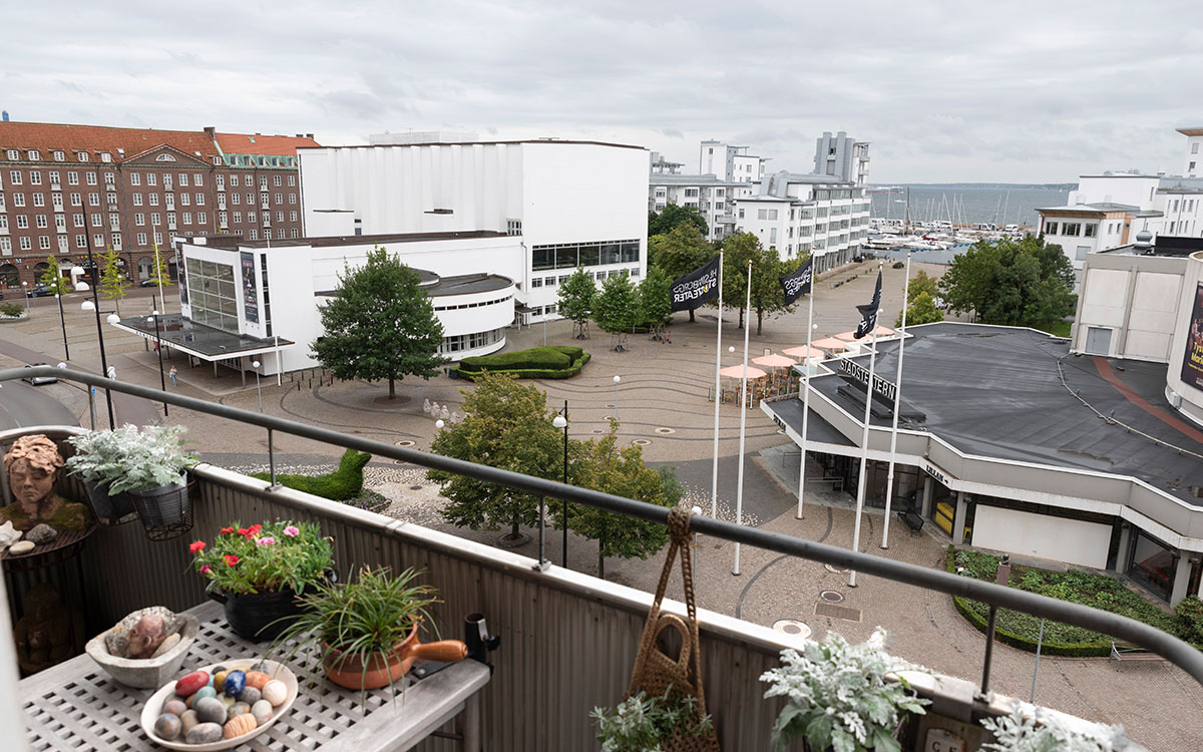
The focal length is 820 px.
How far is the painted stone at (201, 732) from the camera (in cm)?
343.0
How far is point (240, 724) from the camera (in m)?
3.474
